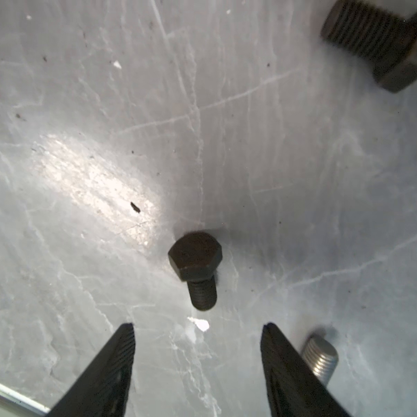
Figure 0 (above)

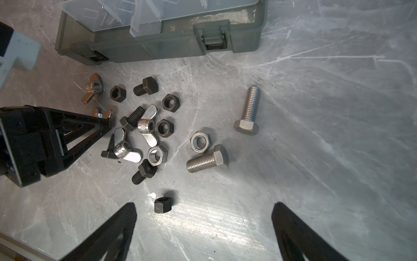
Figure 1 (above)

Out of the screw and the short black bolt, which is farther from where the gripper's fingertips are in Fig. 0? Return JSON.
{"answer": "screw"}

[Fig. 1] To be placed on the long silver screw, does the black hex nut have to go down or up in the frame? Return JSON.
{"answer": "up"}

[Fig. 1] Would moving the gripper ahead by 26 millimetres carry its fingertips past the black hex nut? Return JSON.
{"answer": false}

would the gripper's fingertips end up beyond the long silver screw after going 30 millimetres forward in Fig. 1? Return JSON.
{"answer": false}

